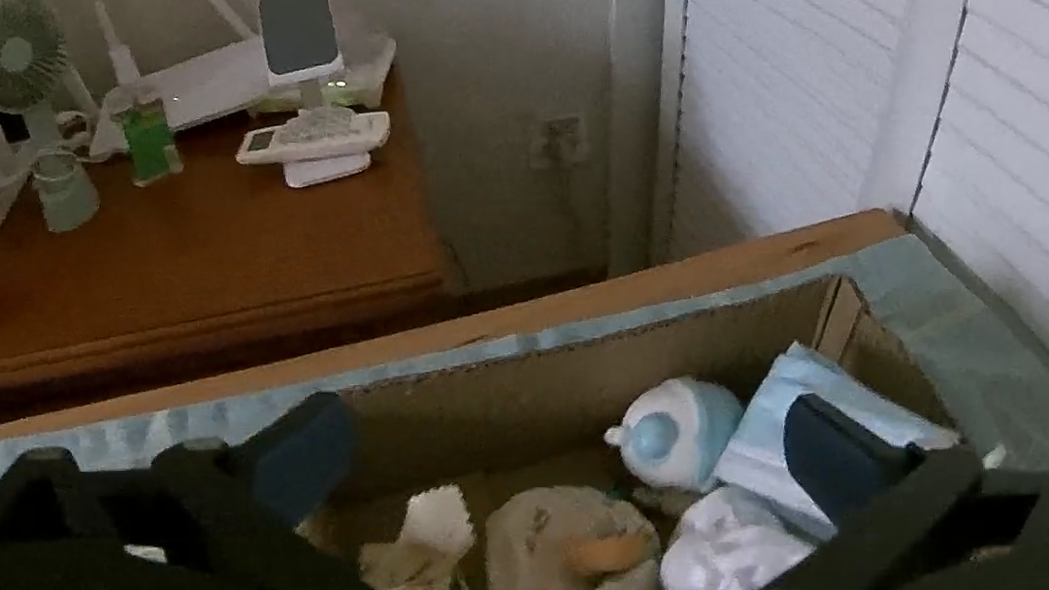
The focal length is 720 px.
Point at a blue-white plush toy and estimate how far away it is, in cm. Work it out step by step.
Pixel: (675, 430)
Endpoints: (647, 483), (695, 379)
Apparent size = sqrt((695 - 647)**2 + (483 - 379)**2) = 115 px
Physical size ~ 4.3 cm
Depth = focal length * physical size / apparent size = 720 * 4.3 / 115 = 26.9 cm
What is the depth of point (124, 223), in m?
0.532
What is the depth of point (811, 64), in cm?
58.1
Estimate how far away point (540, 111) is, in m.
0.910
